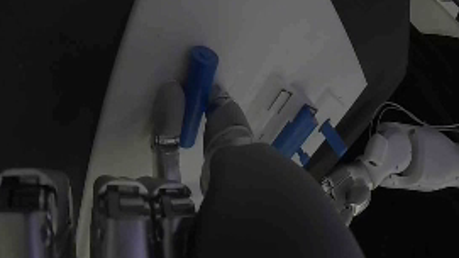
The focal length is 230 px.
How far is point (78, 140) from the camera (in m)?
0.115
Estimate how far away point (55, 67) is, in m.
0.084
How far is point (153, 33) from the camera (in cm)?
9.8
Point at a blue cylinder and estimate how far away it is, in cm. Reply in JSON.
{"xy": [204, 61], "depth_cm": 10.9}
